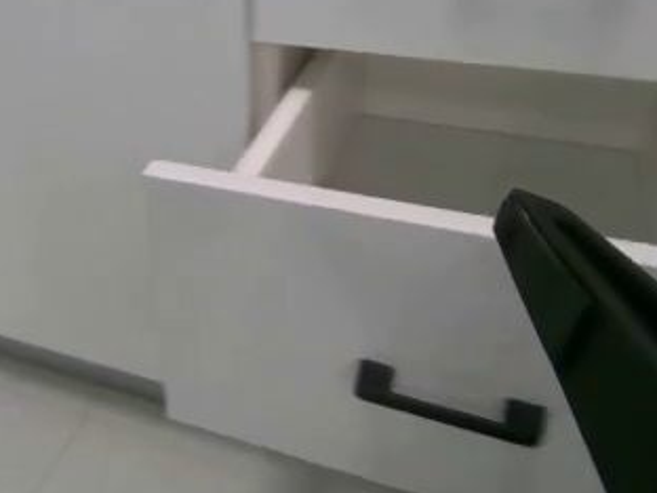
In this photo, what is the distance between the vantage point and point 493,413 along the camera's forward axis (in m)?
0.402

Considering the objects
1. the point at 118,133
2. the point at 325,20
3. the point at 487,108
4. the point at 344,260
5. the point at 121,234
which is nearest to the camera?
the point at 344,260

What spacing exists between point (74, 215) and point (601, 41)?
47.1cm

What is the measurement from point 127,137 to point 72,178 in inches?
3.28

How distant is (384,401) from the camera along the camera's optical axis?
15.45 inches

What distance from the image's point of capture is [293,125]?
0.507 metres

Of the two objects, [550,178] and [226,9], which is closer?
[226,9]

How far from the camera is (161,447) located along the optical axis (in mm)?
803

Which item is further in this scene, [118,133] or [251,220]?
[118,133]

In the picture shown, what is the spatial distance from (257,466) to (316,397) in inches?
16.04

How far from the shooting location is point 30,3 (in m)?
0.542

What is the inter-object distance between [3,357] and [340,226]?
713 millimetres

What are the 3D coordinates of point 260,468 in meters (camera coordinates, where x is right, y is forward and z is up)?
(-0.080, 0.795, -0.260)

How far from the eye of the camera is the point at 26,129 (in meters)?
0.614

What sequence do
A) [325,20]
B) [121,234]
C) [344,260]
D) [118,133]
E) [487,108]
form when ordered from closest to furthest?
[344,260] < [325,20] < [118,133] < [121,234] < [487,108]

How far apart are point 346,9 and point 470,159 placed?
272 millimetres

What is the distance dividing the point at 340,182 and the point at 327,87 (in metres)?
0.121

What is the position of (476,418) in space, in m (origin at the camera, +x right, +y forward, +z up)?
(0.077, 0.388, -0.093)

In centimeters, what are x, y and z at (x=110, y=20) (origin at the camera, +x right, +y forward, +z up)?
(-17.5, 53.6, 18.3)

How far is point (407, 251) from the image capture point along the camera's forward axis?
0.355 metres

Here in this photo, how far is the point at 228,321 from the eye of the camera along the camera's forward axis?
16.24 inches

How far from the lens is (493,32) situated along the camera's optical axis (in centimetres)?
48.7

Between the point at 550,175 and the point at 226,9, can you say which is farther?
the point at 550,175
